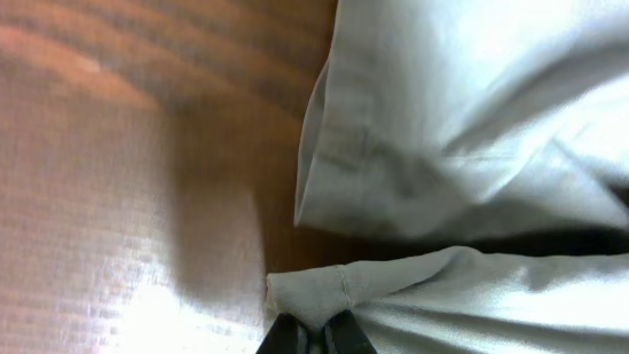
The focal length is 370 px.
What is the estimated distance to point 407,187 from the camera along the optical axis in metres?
0.14

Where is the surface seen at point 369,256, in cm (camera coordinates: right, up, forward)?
(2.1, -3.1, 14.4)

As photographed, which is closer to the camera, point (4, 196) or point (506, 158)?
point (4, 196)

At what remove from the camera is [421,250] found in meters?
0.15

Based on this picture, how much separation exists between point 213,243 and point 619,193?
0.17 m

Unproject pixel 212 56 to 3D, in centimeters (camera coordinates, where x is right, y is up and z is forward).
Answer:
(-3.5, 4.2, 13.0)

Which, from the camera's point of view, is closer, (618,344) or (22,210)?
(22,210)

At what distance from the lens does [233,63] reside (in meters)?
0.13

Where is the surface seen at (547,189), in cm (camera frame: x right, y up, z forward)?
(9.4, -0.5, 14.9)

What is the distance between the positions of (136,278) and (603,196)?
18.6 centimetres

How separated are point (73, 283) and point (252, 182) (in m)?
0.07

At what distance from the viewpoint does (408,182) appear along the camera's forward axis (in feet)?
0.47

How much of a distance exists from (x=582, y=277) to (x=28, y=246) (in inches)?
7.66

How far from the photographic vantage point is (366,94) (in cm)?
13.7

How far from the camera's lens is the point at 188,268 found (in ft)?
0.43

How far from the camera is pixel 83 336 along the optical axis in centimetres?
12.7

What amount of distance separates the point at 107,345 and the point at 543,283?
15.6cm

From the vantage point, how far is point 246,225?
0.14 metres

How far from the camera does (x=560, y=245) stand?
6.09 inches

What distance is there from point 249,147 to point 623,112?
150 millimetres
